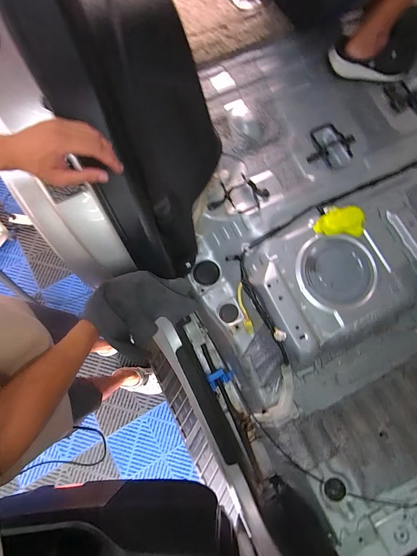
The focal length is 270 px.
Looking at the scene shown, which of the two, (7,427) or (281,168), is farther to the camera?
(281,168)

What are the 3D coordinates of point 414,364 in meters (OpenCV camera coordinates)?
(0.557, 0.234, 0.727)

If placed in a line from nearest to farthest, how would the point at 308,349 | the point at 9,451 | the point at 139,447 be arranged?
the point at 9,451, the point at 308,349, the point at 139,447

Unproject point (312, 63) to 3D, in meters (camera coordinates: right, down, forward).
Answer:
(0.300, -0.620, 0.778)

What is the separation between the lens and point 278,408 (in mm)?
711

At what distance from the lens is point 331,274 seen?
0.67m

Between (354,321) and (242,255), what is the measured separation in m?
0.32

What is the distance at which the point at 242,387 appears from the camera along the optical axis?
2.486 feet

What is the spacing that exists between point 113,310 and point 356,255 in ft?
1.90

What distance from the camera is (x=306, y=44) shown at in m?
0.77

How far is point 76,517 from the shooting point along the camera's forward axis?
50.1cm

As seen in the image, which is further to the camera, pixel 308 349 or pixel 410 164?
pixel 410 164

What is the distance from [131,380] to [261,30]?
1362 millimetres

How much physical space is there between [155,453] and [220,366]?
76.8cm

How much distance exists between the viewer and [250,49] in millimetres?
768

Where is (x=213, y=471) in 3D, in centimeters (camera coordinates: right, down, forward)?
(1.5, 60.6, 84.4)

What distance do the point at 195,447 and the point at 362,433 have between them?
49.8 centimetres

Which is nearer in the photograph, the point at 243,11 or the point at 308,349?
the point at 308,349

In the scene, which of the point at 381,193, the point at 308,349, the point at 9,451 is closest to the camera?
the point at 9,451

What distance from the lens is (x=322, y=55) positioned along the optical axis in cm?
77.2

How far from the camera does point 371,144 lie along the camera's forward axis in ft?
2.47

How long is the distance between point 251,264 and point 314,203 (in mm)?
233

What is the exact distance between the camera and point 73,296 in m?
1.42
